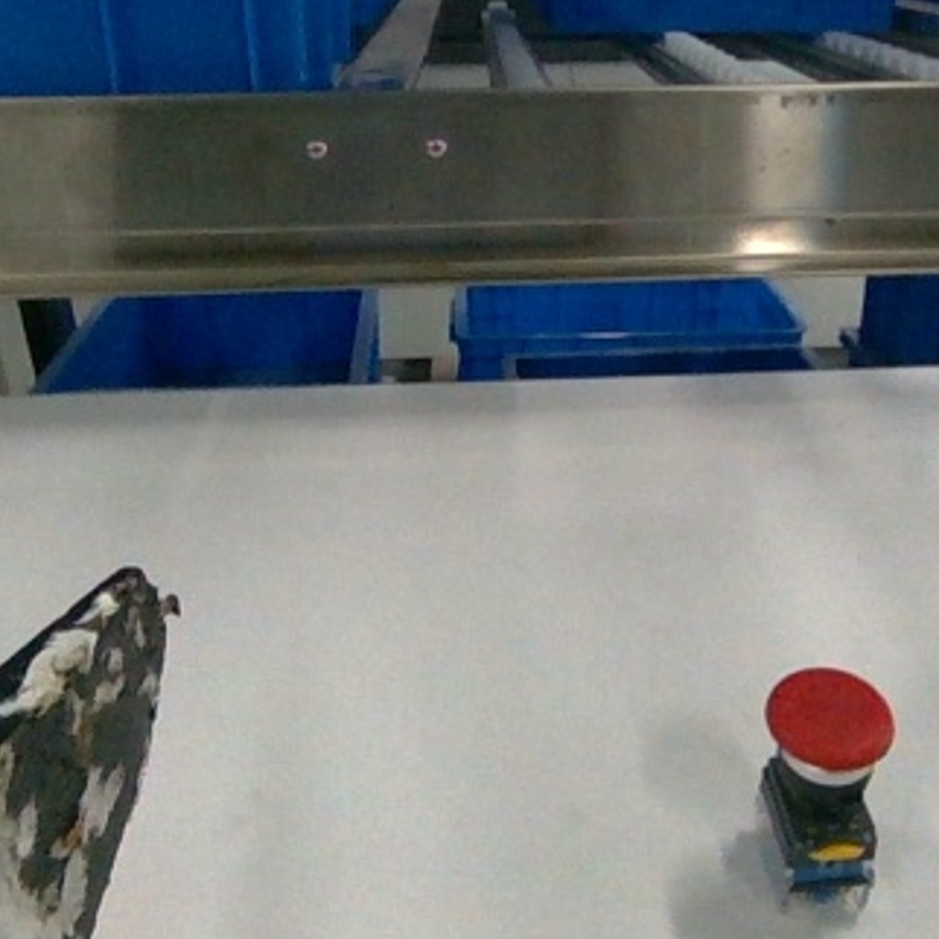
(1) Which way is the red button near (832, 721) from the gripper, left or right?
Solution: Right.
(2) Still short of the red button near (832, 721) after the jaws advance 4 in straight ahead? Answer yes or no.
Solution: Yes.
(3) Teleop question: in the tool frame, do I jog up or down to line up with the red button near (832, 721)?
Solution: Down.
